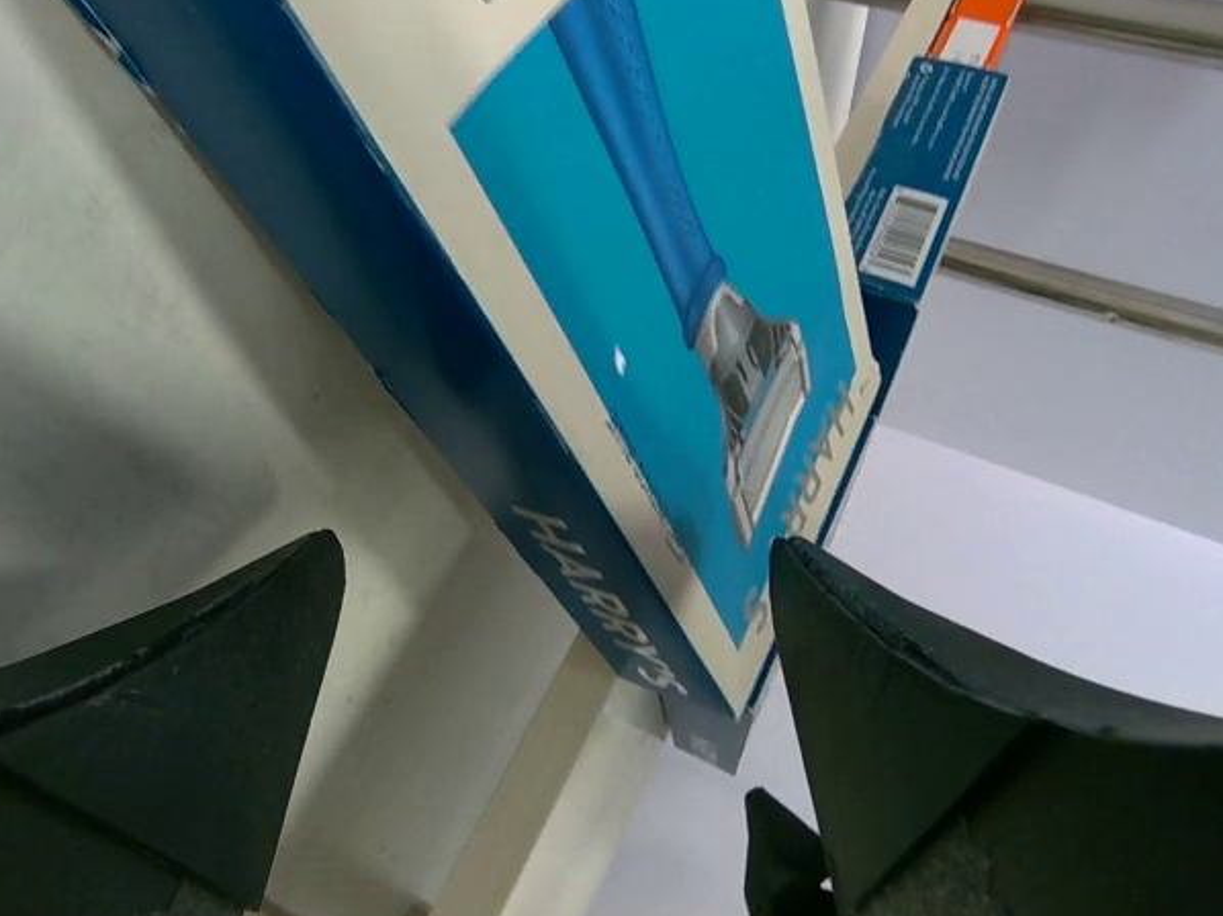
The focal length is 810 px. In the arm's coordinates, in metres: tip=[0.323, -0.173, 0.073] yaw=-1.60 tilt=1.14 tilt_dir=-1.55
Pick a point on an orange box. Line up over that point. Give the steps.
Orange box: pixel (978, 27)
Where the gripper would land: (557, 547)
Error right in the picture ≈ 0.314 m
Error up in the picture ≈ -0.008 m (measured parallel to the ground, though from here the point appears above the landing spot)
Picture right, in the arm's axes = (cos(yaw), sin(yaw)) = (cos(-1.60), sin(-1.60)) = (-0.029, -1.000)
Picture up, in the arm's axes = (-sin(yaw), cos(yaw)) = (1.000, -0.029)
Move = error right × picture right + error up × picture up = 0.314 × (-0.029, -1.000) + (-0.008) × (1.000, -0.029) = (-0.017, -0.314) m
Goal = tip + move = (0.323, -0.173) + (-0.017, -0.314) = (0.306, -0.487) m
Distance to move = √((-0.017)² + (-0.314)²) = 0.314 m
Lined up to begin with (within 0.02 m)? 0.314 ≥ 0.02, so no
